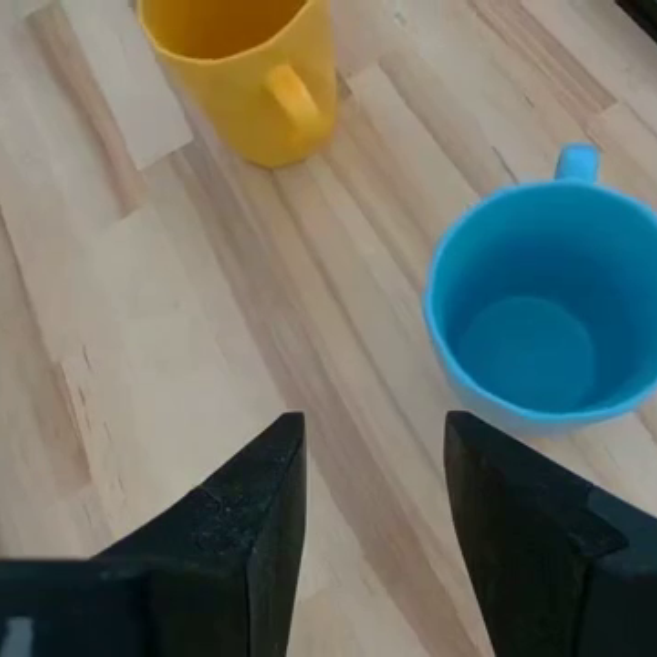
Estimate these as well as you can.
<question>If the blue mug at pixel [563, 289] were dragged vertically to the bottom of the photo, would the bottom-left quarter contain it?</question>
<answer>no</answer>
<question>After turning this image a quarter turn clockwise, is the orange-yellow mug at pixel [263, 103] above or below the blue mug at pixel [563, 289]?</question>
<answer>above</answer>
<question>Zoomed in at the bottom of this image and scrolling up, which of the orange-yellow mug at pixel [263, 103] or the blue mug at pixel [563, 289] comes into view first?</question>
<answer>the blue mug</answer>
